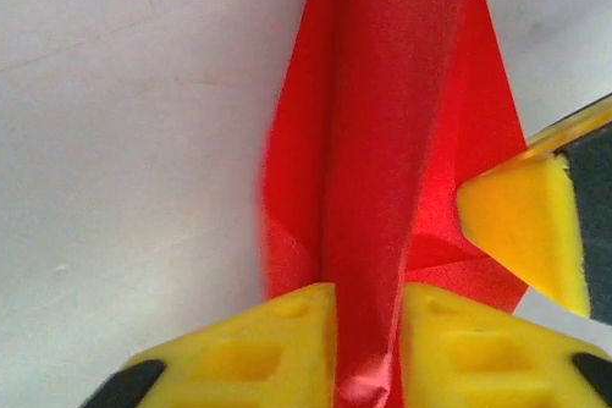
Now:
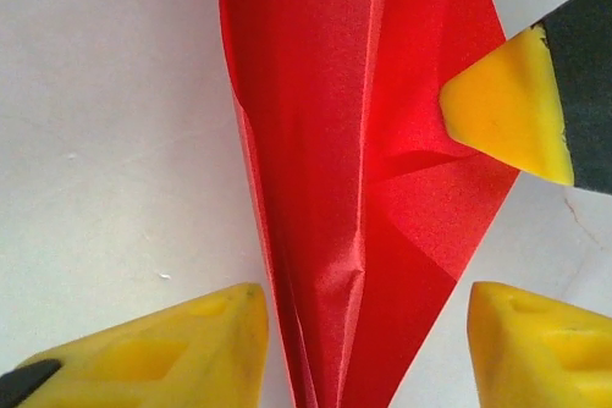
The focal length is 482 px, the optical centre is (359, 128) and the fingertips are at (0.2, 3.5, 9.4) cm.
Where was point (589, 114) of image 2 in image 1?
[609, 249]
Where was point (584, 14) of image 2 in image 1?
[608, 150]
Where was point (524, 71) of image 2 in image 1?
[544, 196]
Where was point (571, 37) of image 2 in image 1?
[594, 171]
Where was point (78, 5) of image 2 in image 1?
[73, 107]
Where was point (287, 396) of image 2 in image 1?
out of view
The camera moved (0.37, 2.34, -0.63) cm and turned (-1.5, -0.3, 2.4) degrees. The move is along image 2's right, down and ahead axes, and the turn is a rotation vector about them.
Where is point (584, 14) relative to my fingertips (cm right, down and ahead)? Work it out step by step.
In image 1: (608, 150)
Lens distortion: small
Corrected for the turn = (608, 150) rotated by (1.5, 0.3, -2.4) degrees = (612, 127)
Parallax in y = 127 - 14 = 113 px
Pixels from centre = 127 - 128 = -1 px
Depth = (focal length * move down - pixels from centre * move ahead) / parallax = (482 * 2.34 - (-1) * (-0.63)) / 113 = (1127.88 - 0.63) / 113 = 1127.25 / 113 = 10.0 cm
Right of the camera = (x - centre x) * depth / focal length = (584 - 359) * 10.0 / 482 = 4.7 cm
Down from the camera = (y - centre y) * depth / focal length = (14 - 128) * 10.0 / 482 = -2.4 cm
From the fingertips = (right, down, depth) - fingertips = (4.7, -2.4, 10.0) - (0.2, 3.5, 9.4) = (4.5, -5.9, 0.6) cm
Is that point where the fingertips would close? no
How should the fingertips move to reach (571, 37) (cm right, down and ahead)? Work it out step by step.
In image 1: (594, 171)
Lens distortion: small
Corrected for the turn = (594, 171) rotated by (1.5, 0.3, -2.4) degrees = (598, 148)
Parallax in y = 148 - 37 = 111 px
Pixels from centre = 148 - 128 = 20 px
Depth = (focal length * move down - pixels from centre * move ahead) / parallax = (482 * 2.34 - 20 * (-0.63)) / 111 = (1127.88 - (-12.6)) / 111 = 1140.48 / 111 = 10.3 cm
Right of the camera = (x - centre x) * depth / focal length = (571 - 359) * 10.3 / 482 = 4.5 cm
Down from the camera = (y - centre y) * depth / focal length = (37 - 128) * 10.3 / 482 = -1.9 cm
From the fingertips = (right, down, depth) - fingertips = (4.5, -1.9, 10.3) - (0.2, 3.5, 9.4) = (4.3, -5.4, 0.9) cm
Is that point where the fingertips would close? no
